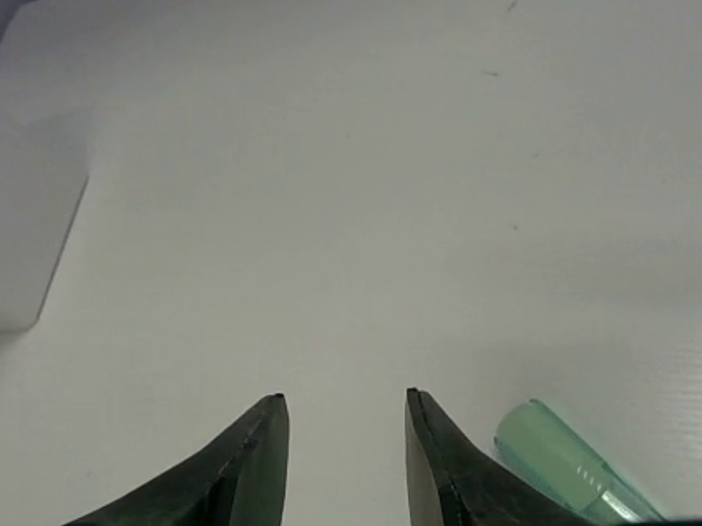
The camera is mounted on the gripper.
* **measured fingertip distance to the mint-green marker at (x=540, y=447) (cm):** 13
